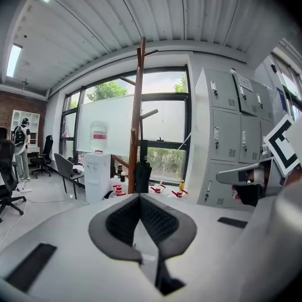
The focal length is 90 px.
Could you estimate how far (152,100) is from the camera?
4.737 feet

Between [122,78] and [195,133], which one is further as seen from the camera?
[195,133]

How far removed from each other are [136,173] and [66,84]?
3.347 m

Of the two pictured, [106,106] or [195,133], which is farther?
[106,106]

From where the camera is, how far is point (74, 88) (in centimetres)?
170.1

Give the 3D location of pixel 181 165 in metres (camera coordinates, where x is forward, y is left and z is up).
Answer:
(1.492, -0.518, -0.244)

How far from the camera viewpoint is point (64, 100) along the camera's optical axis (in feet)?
6.167

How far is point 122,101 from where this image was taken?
1.583 meters

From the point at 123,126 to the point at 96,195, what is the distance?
1.274 meters

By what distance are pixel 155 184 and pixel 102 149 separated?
3.295 feet

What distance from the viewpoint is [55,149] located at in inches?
73.91

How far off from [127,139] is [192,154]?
44.20 inches

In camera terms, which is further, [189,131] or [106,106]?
[106,106]

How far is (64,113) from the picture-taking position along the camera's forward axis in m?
1.914

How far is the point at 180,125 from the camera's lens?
1.408 m

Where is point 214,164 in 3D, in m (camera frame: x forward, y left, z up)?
(0.680, -0.534, -0.109)

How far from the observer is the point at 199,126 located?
3.062ft

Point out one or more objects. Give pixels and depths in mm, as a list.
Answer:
- umbrella (143,176): 361 mm
- stand (138,106): 359 mm
